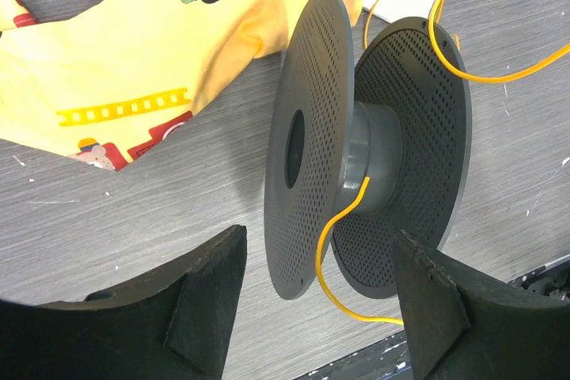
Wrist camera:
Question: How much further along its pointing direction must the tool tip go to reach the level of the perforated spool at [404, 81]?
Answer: 10.9 cm

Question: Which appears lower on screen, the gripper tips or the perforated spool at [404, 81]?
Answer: the gripper tips

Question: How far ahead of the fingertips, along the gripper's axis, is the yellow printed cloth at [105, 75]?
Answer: 15.2 cm

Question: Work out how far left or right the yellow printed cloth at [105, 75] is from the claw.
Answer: left: 16.4 cm

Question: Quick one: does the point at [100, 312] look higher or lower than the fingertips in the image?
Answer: lower

